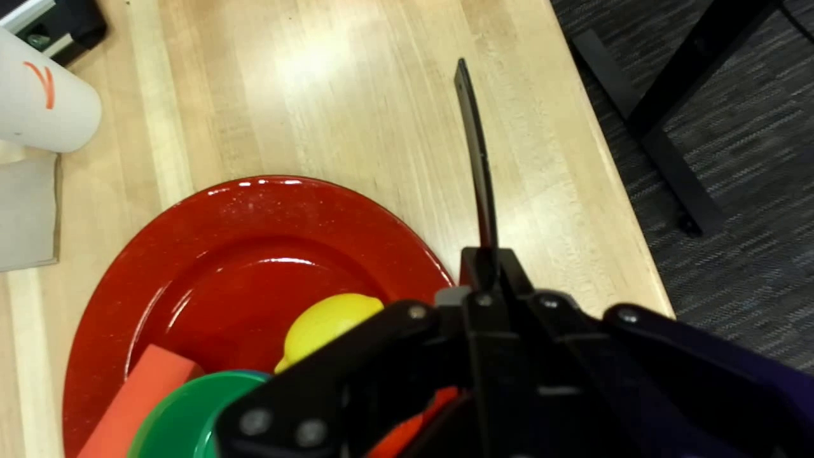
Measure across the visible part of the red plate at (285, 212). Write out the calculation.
Actual span ≈ 22.1 cm
Opposite edges: (70, 356), (390, 212)
Span in pixels = sqrt((390 - 70)^2 + (356 - 212)^2) = 351 px
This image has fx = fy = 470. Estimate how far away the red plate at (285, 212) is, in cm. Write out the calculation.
Distance from the camera = focal length * actual span / span in pixels = 470 * 22.1 / 351 = 29.6 cm
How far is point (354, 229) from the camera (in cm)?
29.2
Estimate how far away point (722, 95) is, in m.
1.294
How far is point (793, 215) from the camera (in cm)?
122.3
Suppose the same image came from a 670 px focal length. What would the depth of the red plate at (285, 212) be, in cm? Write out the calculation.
Distance from the camera = focal length * actual span / span in pixels = 670 * 22.1 / 351 = 42.2 cm
